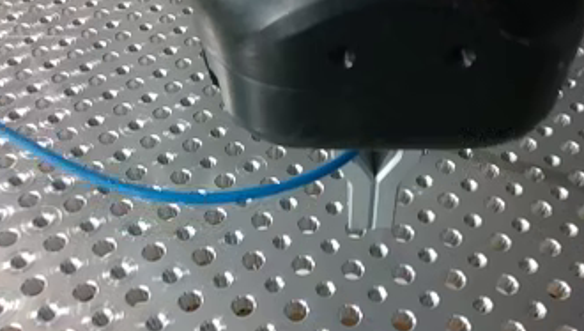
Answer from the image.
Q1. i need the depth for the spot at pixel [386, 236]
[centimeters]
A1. 22.5 cm.

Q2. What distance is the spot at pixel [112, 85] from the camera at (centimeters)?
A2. 29.2 cm.

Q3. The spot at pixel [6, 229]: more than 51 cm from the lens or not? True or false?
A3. False.

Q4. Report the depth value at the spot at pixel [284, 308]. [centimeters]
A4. 20.4 cm.

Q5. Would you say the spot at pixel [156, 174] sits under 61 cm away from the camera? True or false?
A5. True.

